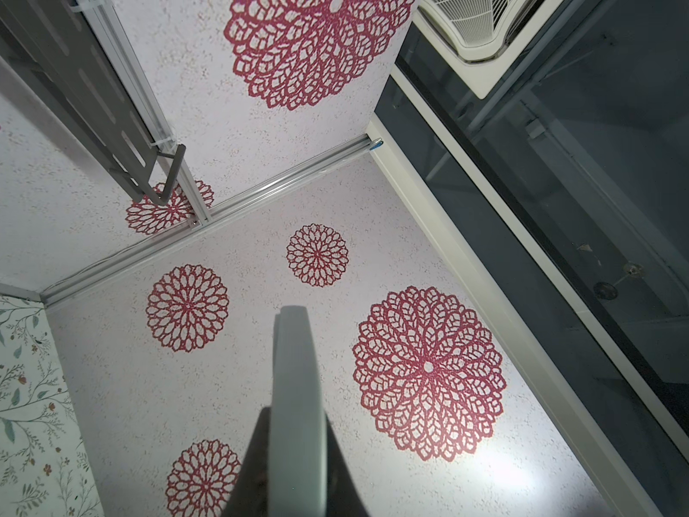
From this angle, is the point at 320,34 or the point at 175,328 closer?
the point at 320,34

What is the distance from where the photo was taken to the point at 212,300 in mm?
700

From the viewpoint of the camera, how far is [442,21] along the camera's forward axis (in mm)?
1805

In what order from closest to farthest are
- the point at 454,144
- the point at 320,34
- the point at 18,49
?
the point at 18,49, the point at 320,34, the point at 454,144

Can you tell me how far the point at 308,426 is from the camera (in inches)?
2.56

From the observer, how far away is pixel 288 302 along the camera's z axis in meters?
0.743

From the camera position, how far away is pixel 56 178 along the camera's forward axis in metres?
0.399

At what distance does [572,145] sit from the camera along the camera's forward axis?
197.7 cm

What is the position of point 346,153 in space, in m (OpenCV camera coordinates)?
(-0.004, -0.292, 0.880)

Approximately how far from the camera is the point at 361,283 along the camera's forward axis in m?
0.801

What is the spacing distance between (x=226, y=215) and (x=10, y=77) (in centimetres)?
48.9

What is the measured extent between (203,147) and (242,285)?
1.094 ft

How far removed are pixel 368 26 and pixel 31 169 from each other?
612 mm

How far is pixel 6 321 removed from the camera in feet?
1.434

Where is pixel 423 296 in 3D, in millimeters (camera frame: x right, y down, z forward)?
(200, 95, 830)

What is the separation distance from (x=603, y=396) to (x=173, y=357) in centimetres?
290.0

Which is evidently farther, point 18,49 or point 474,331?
point 474,331

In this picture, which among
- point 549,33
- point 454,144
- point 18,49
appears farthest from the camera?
point 454,144

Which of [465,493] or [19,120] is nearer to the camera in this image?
[19,120]

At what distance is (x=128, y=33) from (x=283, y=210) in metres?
0.521

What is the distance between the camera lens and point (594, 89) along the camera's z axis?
2081 millimetres

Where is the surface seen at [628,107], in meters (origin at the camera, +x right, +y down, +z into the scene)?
(1.655, -0.842, 2.081)

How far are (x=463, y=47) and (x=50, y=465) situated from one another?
7.585 feet
